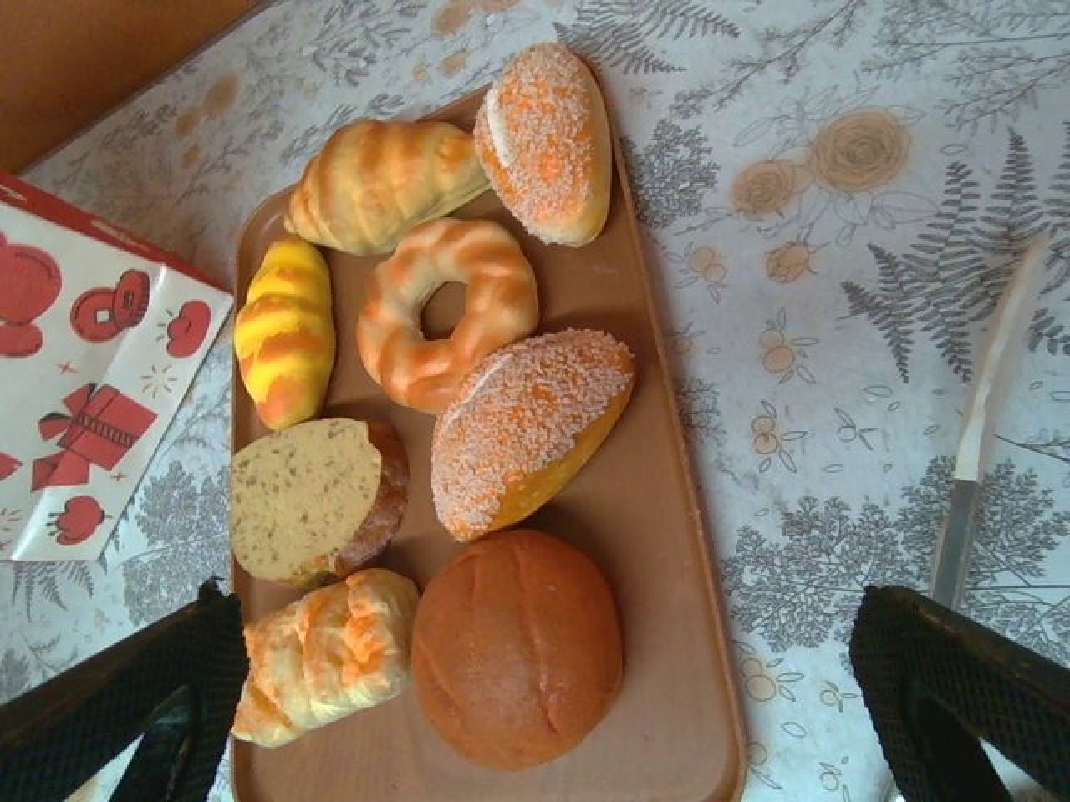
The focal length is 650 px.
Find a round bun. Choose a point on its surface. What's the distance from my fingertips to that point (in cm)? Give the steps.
Where the fingertips would meet: at (551, 625), depth ≈ 9.6 cm
Round bun: at (517, 644), depth ≈ 24.3 cm
Ahead = object depth − fingertip depth = 24.3 − 9.6 = 14.7 cm
Right of the fingertips ≈ -1.0 cm
Down from the fingertips ≈ 5.7 cm
Straight-line distance = √(ahead² + right² + down²) = √(14.7² + (-1.0)² + 5.7²) = 15.8 cm
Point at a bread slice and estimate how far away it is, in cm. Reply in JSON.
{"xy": [310, 498], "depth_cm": 33.9}
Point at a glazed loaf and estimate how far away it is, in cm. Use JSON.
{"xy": [328, 655], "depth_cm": 28.4}
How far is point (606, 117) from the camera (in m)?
0.317
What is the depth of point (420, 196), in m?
0.353
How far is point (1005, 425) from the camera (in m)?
0.235
